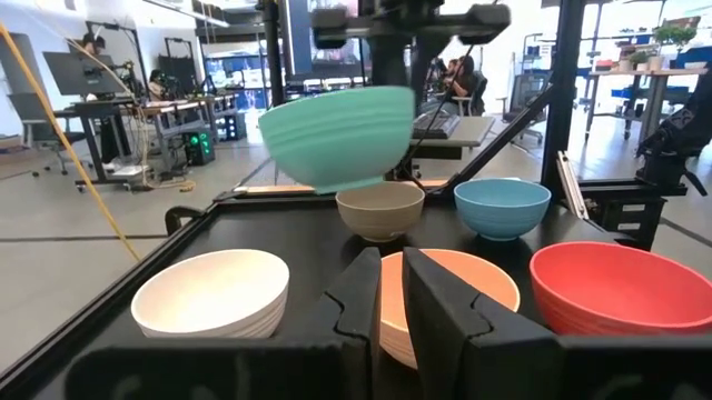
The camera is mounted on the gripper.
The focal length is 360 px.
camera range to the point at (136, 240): 254.7 cm.
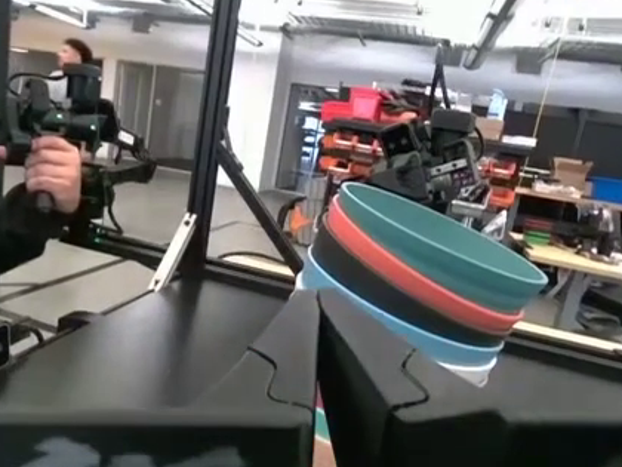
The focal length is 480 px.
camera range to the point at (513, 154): 200.7 cm.
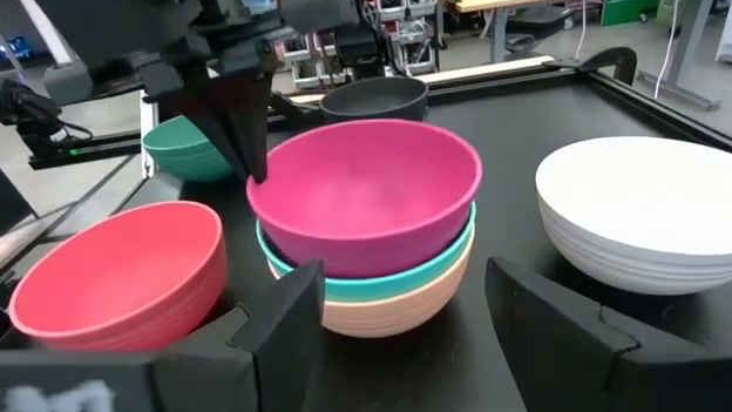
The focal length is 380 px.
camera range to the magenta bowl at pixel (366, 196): 31.4 cm.
